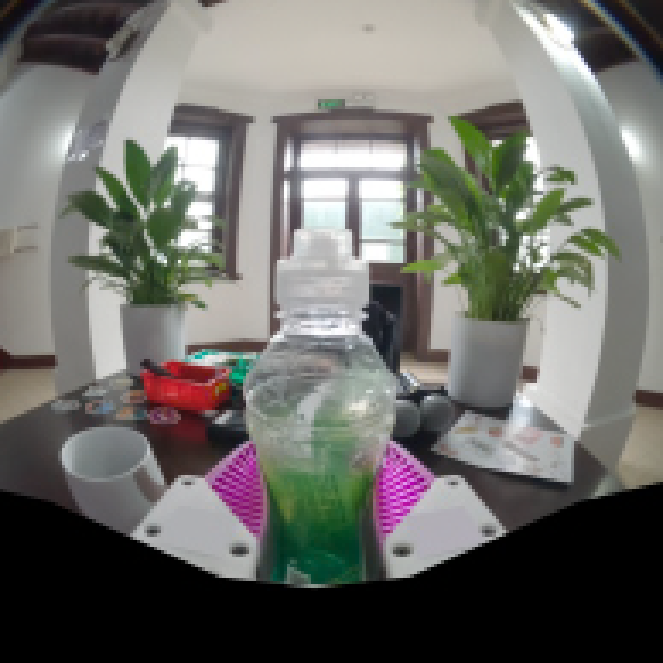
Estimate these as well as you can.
[request] Where in the image do you see the green-filled bottle, and how far from the camera (in centimeters)?
[reply] [319, 449], 8.7 cm
